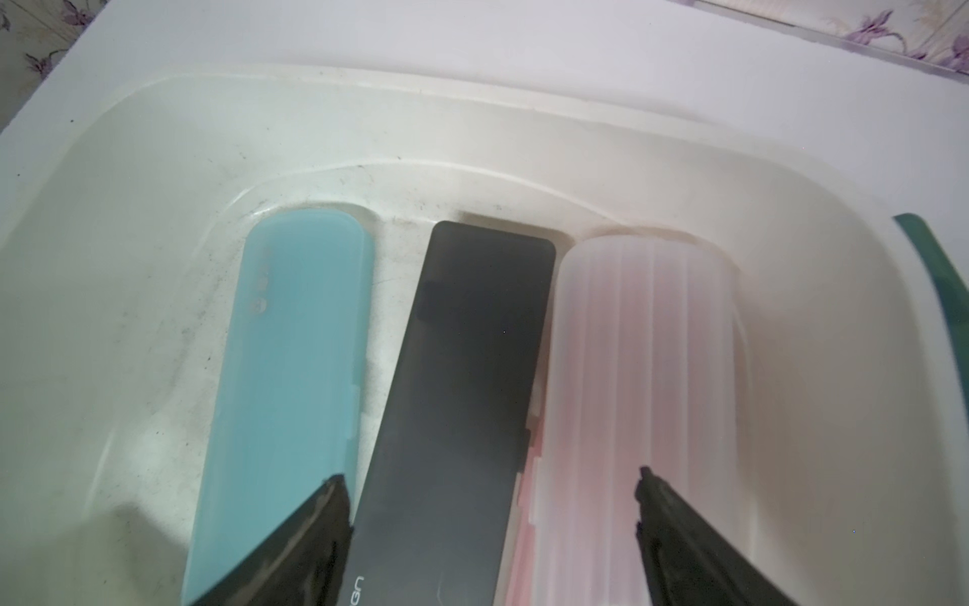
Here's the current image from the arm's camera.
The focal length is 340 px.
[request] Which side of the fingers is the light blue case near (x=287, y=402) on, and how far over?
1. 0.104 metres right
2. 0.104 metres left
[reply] 2
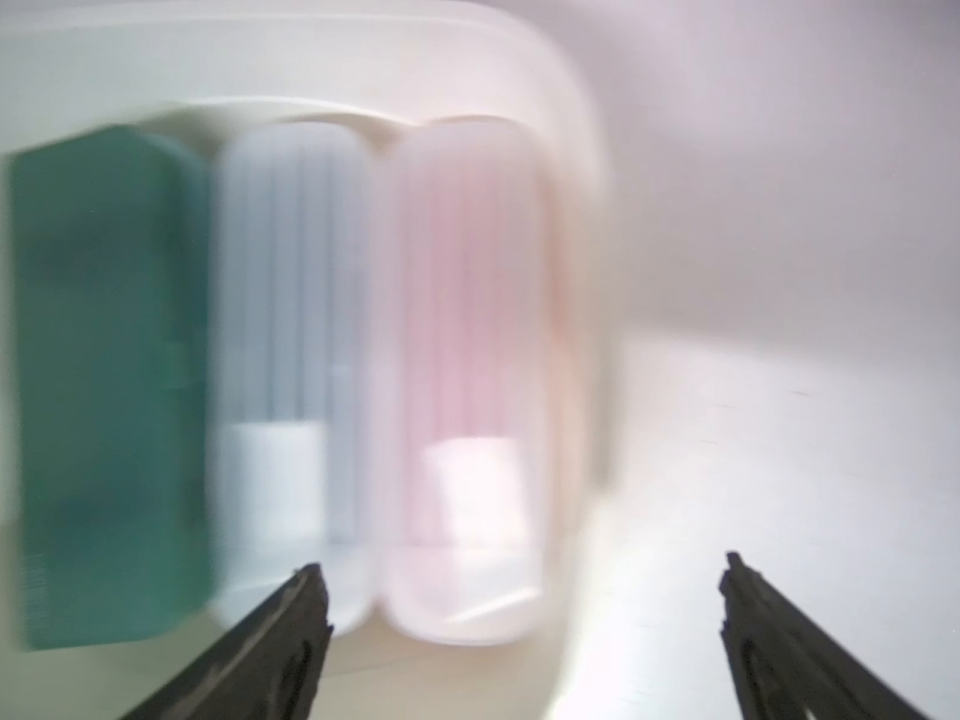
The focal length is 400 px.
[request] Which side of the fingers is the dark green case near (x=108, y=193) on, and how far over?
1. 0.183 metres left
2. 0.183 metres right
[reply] 1
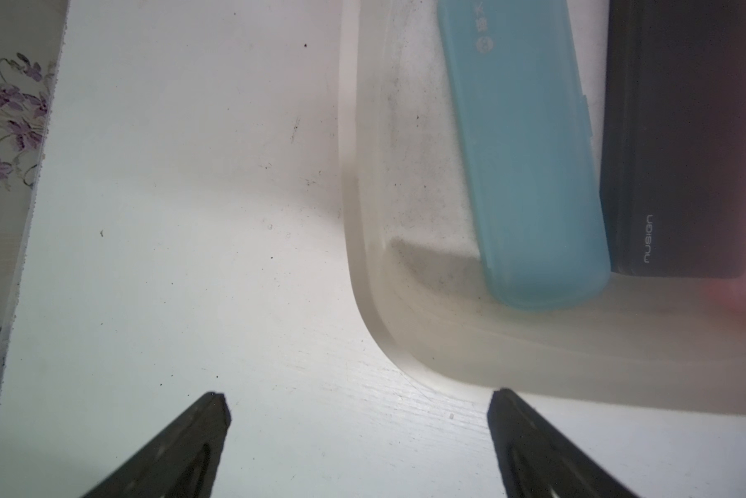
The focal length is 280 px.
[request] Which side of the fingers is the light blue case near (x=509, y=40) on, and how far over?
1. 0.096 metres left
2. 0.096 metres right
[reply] 2
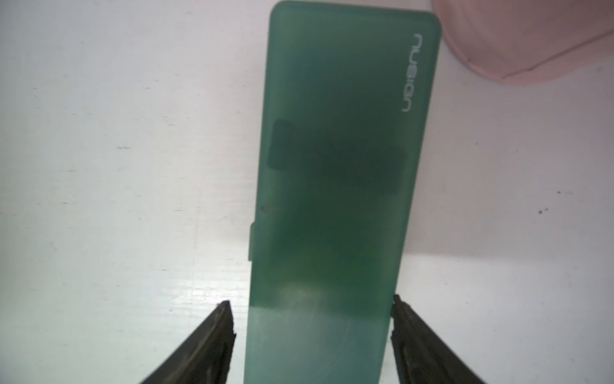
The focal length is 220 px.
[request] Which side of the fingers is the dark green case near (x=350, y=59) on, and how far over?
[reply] 0.017 metres right
